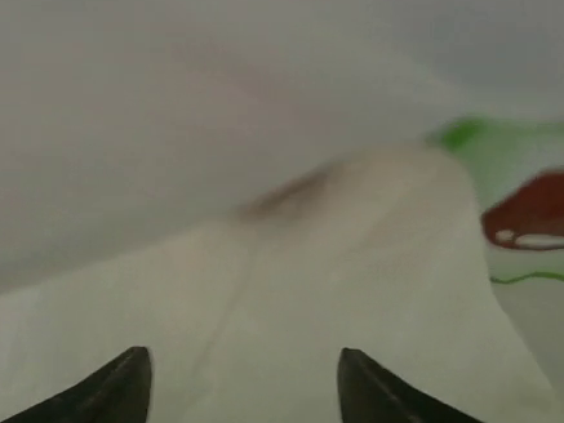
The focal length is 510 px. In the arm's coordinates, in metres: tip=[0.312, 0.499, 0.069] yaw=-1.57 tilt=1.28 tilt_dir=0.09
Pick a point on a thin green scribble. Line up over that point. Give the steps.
Thin green scribble: at (545, 276)
Where the gripper would land: (284, 397)
Offset right in the image ≈ 0.101 m
Offset up in the image ≈ 0.039 m
Image right, in the arm's axes = (cos(yaw), sin(yaw)) = (cos(-1.57), sin(-1.57)) = (0.001, -1.000)
Image up, in the arm's axes = (-sin(yaw), cos(yaw)) = (1.000, 0.001)
Move = offset right × image right + offset up × image up = 0.101 × (0.001, -1.000) + 0.039 × (1.000, 0.001) = (0.039, -0.101) m
New position = tip + move = (0.312, 0.499) + (0.039, -0.101) = (0.351, 0.398) m
Distance to move = √(0.039² + (-0.101)²) = 0.108 m
Lined up already (within 0.02 m)? 0.108 ≥ 0.02, so no
